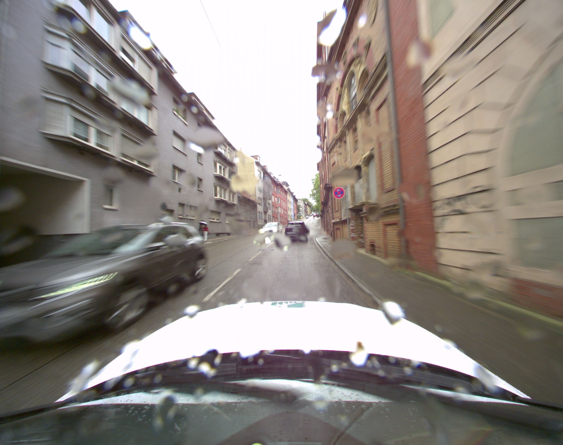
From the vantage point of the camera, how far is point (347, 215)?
11.6 metres

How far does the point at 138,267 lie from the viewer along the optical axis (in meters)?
3.40

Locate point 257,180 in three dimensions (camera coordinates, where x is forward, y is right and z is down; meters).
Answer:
(40.56, -5.34, -7.70)

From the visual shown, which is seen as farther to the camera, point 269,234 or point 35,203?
point 269,234

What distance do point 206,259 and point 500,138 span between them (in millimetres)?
6895

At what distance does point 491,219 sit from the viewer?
3.60 meters

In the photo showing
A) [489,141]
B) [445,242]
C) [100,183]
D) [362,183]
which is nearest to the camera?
[489,141]

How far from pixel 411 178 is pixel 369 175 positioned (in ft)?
10.0

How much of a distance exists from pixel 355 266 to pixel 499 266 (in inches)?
135

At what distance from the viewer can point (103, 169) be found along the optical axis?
10.5m

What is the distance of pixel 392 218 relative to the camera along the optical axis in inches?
264

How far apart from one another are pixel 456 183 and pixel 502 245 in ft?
4.59

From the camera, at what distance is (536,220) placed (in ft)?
9.78

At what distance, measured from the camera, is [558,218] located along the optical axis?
9.07 ft

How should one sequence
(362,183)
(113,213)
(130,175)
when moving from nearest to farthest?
(362,183), (113,213), (130,175)

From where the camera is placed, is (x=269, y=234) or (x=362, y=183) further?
(x=269, y=234)

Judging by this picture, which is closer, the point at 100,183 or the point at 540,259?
the point at 540,259

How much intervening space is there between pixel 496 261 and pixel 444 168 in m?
2.07

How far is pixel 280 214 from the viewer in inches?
2434

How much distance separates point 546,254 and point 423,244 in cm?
240

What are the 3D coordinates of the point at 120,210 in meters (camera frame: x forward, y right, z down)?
(11.27, -8.82, -0.57)

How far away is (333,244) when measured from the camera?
1283 centimetres

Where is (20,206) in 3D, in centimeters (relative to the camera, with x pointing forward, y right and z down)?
(964, -1212, -66)
